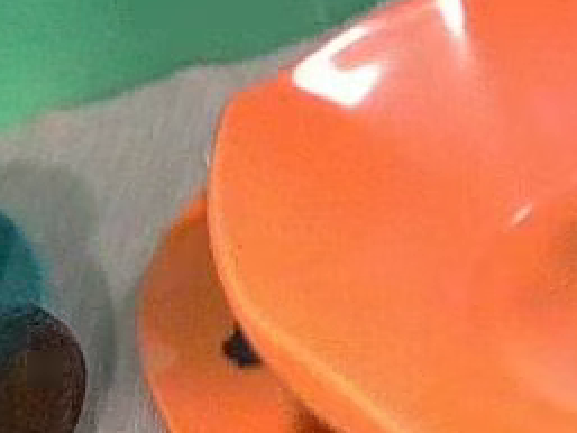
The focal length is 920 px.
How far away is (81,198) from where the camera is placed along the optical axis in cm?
34.1

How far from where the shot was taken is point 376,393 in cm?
15.0

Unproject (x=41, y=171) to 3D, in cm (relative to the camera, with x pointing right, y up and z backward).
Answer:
(-9.9, 1.7, -36.6)

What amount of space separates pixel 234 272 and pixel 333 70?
79mm

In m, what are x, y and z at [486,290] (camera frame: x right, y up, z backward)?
(0.048, -0.018, -0.222)

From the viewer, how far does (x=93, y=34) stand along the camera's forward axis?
382mm

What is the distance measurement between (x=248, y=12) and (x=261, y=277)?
0.714 feet

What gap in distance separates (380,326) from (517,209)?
6.6cm

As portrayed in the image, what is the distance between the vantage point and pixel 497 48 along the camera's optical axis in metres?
0.246

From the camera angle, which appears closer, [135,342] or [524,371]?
[524,371]

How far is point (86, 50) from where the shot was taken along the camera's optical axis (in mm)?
386

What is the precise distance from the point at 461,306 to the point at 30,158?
0.733 ft

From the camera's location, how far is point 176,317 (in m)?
0.246

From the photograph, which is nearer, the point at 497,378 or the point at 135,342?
the point at 497,378

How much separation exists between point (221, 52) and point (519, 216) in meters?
0.186

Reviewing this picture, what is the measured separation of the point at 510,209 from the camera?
9.40 inches

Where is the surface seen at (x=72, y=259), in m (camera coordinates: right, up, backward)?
(-0.074, -0.015, -0.309)

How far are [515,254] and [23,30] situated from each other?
240 millimetres

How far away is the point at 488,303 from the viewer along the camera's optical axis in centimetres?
21.9

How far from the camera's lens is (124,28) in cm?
38.0
